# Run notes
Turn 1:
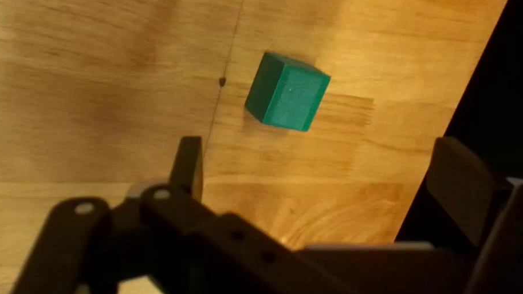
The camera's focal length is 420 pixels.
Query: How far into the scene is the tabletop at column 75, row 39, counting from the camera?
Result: 0.249 meters.
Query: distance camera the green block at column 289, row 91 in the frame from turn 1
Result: 0.300 meters.
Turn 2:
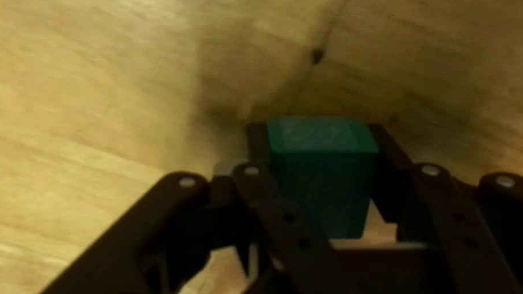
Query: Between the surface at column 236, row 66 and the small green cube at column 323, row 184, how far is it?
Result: 0.060 meters.
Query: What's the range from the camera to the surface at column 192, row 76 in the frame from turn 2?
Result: 0.172 meters.
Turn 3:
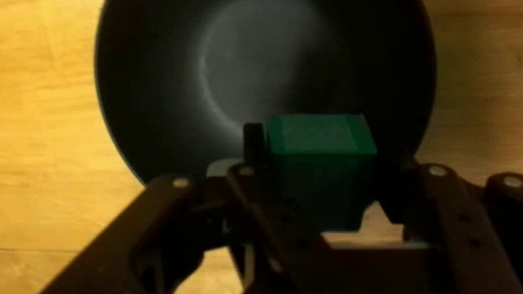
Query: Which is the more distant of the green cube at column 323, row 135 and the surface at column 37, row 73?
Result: The surface at column 37, row 73.
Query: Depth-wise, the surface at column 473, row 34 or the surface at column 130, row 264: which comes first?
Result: The surface at column 130, row 264.
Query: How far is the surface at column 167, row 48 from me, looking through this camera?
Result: 0.282 meters.
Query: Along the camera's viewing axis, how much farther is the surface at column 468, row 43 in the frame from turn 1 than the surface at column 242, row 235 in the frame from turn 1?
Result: 0.310 meters.
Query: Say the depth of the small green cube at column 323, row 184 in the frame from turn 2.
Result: 0.148 meters.
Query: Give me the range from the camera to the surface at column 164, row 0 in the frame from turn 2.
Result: 0.157 meters.
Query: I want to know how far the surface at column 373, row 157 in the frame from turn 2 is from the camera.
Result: 0.145 meters.
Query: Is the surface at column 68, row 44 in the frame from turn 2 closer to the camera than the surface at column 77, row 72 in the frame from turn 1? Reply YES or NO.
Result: YES.
